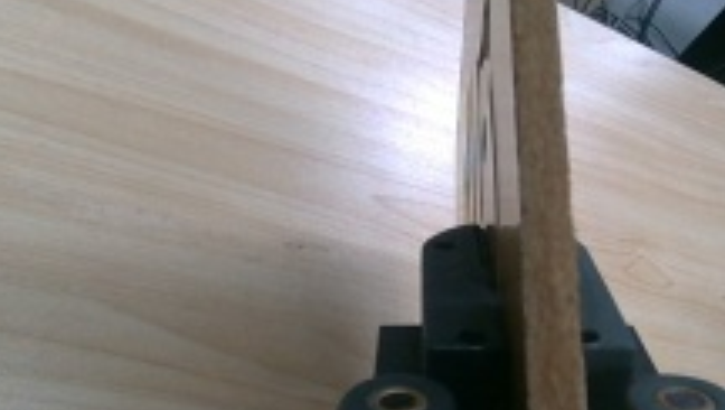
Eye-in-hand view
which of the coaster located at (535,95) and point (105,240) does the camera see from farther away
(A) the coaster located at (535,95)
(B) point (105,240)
B
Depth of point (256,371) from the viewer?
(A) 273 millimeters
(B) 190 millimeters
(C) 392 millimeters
B
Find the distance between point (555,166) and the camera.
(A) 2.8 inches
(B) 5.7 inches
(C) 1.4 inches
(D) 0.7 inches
A
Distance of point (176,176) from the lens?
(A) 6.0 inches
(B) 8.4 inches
B
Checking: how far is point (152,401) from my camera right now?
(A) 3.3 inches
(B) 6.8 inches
B
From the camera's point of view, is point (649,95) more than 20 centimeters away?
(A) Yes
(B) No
A
